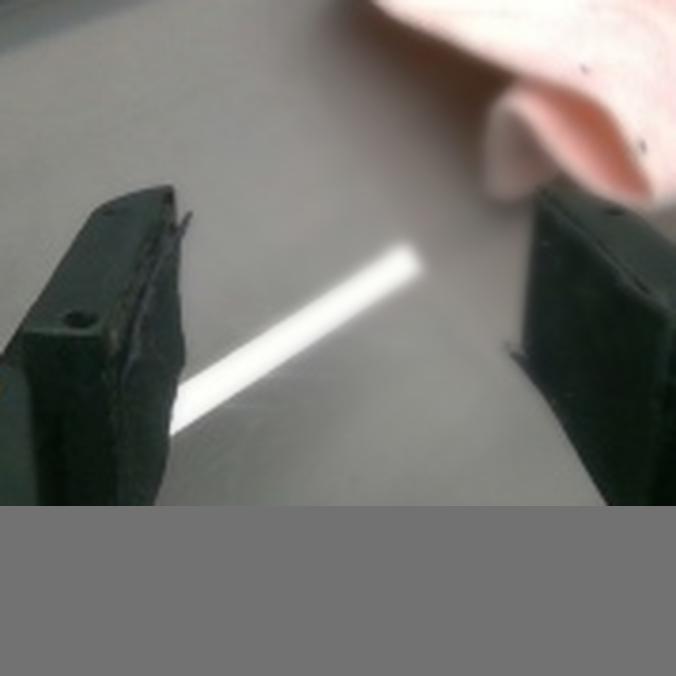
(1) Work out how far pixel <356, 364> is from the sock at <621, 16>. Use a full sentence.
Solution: The segment joining pixel <356, 364> and the sock at <621, 16> has a length of 7.5 centimetres.
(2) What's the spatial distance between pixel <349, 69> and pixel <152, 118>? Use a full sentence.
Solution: The segment joining pixel <349, 69> and pixel <152, 118> has a length of 4.4 centimetres.
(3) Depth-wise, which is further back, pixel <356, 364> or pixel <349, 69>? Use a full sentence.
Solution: Of pixel <356, 364> and pixel <349, 69>, the one farther from the camera is pixel <349, 69>.
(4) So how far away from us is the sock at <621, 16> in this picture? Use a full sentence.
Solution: The estimated depth of the sock at <621, 16> from the camera is 14.3 centimetres.
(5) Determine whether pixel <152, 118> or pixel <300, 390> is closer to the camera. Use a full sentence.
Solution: Between pixel <300, 390> and pixel <152, 118>, the nearer to the camera turns out to be pixel <300, 390>.
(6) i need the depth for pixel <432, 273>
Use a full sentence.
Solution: From where the picture was taken, pixel <432, 273> is about 14.8 centimetres away.
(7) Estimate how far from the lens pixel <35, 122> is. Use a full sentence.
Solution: The distance between the camera and pixel <35, 122> comes out to 14.4 centimetres.
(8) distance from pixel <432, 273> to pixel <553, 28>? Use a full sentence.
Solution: The estimated distance from pixel <553, 28> to pixel <432, 273> is 4.7 centimetres.
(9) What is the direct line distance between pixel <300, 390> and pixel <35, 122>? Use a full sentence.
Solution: Going straight from pixel <300, 390> to pixel <35, 122> covers 6.8 centimetres.
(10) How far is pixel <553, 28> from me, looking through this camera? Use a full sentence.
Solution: In camera coordinates, pixel <553, 28> has a depth of 14.0 centimetres.
